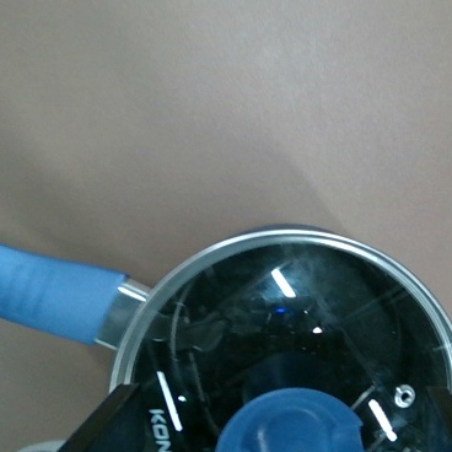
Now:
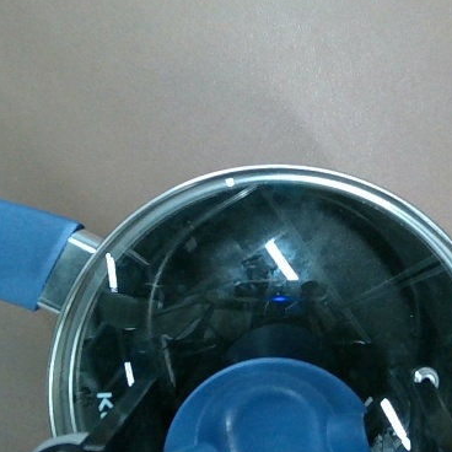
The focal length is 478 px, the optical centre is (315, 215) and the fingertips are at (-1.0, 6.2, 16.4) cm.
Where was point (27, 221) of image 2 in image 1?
[87, 277]
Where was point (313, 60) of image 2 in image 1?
[309, 120]
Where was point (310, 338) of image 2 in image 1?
[313, 358]
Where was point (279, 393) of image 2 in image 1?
[297, 412]
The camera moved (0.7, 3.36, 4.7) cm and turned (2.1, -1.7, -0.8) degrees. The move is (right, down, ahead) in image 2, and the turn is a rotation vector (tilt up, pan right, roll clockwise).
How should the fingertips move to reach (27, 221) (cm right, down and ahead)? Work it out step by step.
Match in image 1: (87, 277)
Lens distortion: small
With the camera's turn undone = (87, 277) rotated by (-2.1, 1.7, 0.8) degrees = (102, 291)
Shift in x = 102 − 27 = 75 px
Pixels from centre = 102 − 315 = -213 px
Depth = (focal length × move right − pixels from centre × move ahead) / shift = (478 × 0.7 − (-213) × 4.7) / 75 = (334.6 − (-1001.1)) / 75 = 1335.7 / 75 = 17.8 cm
Right of the camera = (x − centre x) × depth / focal length = (27 − 315) × 17.8 / 478 = -10.7 cm
Down from the camera = (y − centre y) × depth / focal length = (221 − 215) × 17.8 / 478 = 0.2 cm
Offset = (right, down, depth) − fingertips = (-10.7, 0.2, 17.8) − (-1.0, 6.2, 16.4) = (-9.7, -6.0, 1.4) cm
Between the fingers? no
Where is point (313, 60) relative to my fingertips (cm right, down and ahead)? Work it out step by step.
Match in image 1: (309, 120)
Lens distortion: small
With the camera's turn undone = (309, 120) rotated by (-2.1, 1.7, 0.8) degrees = (324, 138)
Shift in y = 138 − 60 = 78 px
Pixels from centre = 138 − 215 = -77 px
Depth = (focal length × move down − pixels from centre × move ahead) / shift = (478 × 3.36 − (-77) × 4.7) / 78 = (1606.08 − (-361.9)) / 78 = 1967.98 / 78 = 25.2 cm
Right of the camera = (x − centre x) × depth / focal length = (313 − 315) × 25.2 / 478 = -0.1 cm
Down from the camera = (y − centre y) × depth / focal length = (60 − 215) × 25.2 / 478 = -8.2 cm
Offset = (right, down, depth) − fingertips = (-0.1, -8.2, 25.2) − (-1.0, 6.2, 16.4) = (0.9, -14.4, 8.8) cm
Between the fingers? no
